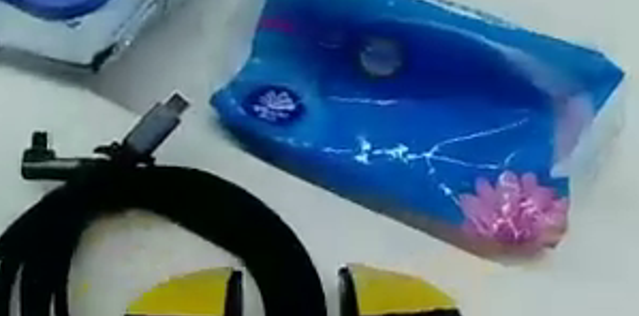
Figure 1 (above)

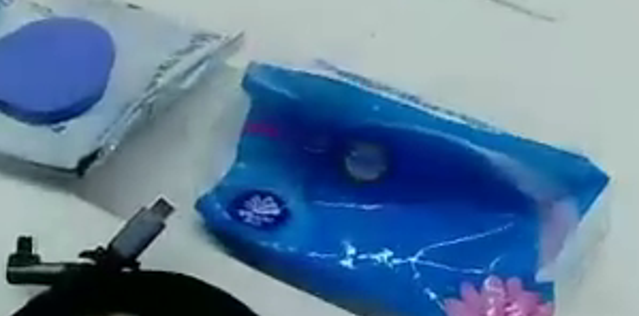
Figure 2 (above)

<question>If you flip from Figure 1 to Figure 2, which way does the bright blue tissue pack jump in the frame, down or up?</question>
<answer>down</answer>
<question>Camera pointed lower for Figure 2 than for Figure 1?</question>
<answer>no</answer>
